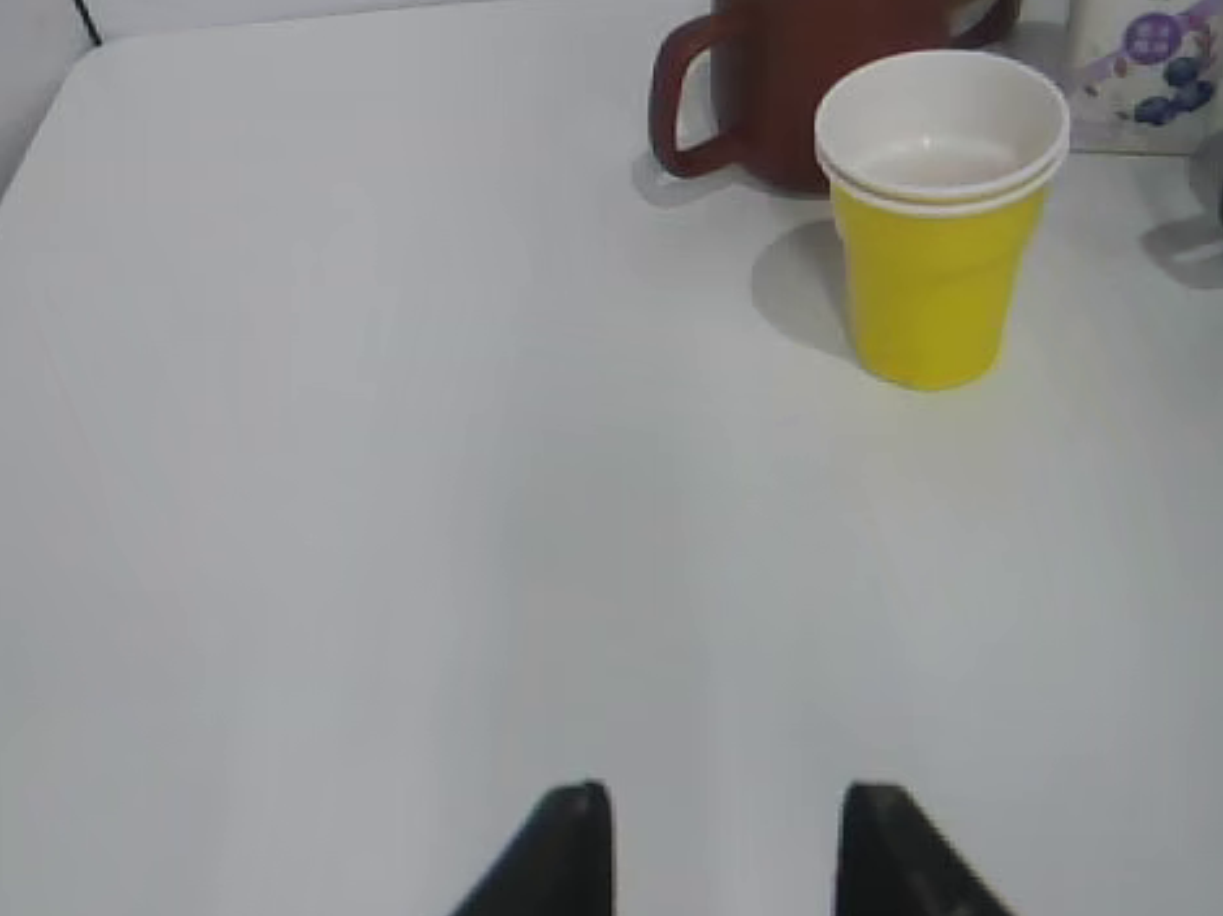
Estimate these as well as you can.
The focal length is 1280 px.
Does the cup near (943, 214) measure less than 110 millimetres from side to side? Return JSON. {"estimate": true}
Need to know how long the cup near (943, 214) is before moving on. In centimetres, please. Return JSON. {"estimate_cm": 10.1}
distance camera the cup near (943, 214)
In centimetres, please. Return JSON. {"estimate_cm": 34.9}
